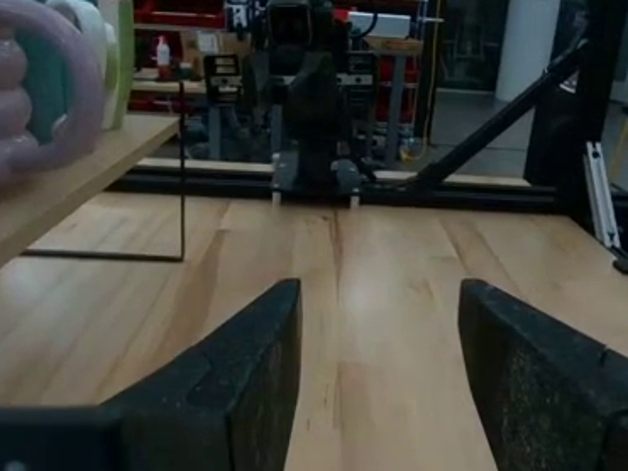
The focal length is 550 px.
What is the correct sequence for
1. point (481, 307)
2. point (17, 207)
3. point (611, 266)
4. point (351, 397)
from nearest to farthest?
1. point (481, 307)
2. point (17, 207)
3. point (351, 397)
4. point (611, 266)

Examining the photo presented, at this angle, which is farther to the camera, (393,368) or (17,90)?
(393,368)

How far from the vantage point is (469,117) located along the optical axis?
4220 millimetres

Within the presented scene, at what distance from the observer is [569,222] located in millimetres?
757

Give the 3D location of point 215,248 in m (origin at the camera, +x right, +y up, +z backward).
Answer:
(-0.108, -0.013, -0.614)

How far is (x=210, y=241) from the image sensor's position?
0.63 m

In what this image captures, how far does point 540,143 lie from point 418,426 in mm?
623

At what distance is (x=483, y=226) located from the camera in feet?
2.37

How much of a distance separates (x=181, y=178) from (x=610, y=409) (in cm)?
76.0

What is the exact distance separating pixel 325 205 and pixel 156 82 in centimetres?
246.8

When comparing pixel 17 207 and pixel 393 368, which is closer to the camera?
pixel 17 207

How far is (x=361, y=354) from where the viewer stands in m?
0.43

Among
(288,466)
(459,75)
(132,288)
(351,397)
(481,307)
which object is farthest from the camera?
(459,75)

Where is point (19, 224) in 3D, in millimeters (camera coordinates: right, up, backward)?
(-138, 5, -264)

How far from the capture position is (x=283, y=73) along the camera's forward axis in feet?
1.91

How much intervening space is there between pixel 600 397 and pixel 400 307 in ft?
1.48

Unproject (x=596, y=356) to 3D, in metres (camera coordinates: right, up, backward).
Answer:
(0.038, -0.016, -0.072)

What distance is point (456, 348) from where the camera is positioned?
44.7 centimetres

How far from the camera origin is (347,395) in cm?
38.7

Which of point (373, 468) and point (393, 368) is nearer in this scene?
point (373, 468)

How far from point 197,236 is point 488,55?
4.19m

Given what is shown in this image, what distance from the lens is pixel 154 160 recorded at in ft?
2.83

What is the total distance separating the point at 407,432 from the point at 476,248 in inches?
13.50
